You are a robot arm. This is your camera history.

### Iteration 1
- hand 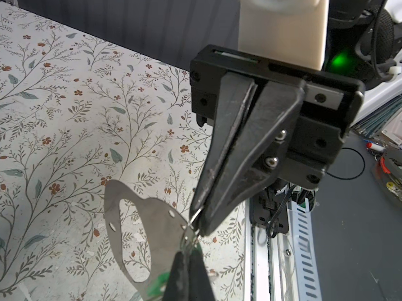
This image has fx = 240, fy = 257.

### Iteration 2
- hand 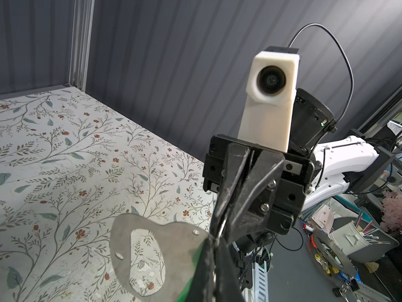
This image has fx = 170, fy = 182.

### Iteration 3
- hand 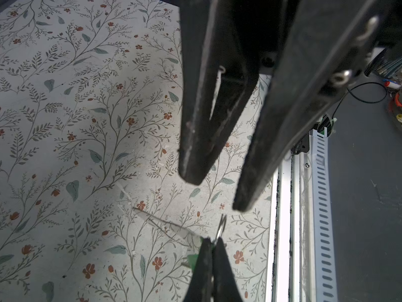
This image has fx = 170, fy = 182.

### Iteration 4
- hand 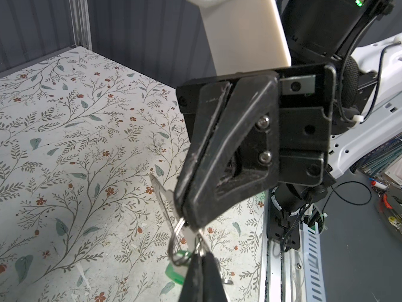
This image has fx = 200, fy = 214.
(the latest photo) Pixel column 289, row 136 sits 12.9cm from the camera.
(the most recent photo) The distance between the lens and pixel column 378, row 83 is 21.4cm.
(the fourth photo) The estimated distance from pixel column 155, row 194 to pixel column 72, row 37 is 64.7cm.
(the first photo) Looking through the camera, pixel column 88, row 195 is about 37.9cm away.
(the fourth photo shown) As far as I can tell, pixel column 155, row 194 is 40.6cm from the camera.
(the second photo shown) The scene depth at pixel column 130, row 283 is 32.3cm.
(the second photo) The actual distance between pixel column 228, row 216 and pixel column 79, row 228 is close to 37.5cm.
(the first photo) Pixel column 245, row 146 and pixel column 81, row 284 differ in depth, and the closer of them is pixel column 245, row 146.
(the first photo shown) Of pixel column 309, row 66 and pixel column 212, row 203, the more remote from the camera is pixel column 309, row 66.
